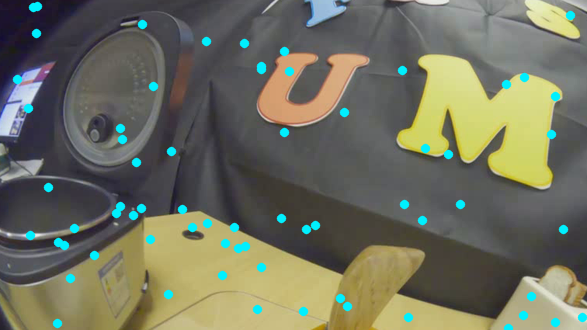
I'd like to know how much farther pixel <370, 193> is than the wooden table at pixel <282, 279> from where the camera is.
4.1 in
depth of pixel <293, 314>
12.4 in
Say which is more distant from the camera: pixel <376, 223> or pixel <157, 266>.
pixel <376, 223>
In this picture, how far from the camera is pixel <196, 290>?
12.9 in
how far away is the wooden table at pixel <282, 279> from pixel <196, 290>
6.8 in
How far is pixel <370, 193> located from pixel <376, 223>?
2.9 in
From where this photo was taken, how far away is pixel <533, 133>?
14.0 in
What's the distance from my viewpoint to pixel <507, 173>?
14.8 in
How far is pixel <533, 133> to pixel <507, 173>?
5.1 in
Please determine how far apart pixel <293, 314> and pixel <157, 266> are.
10.0 in
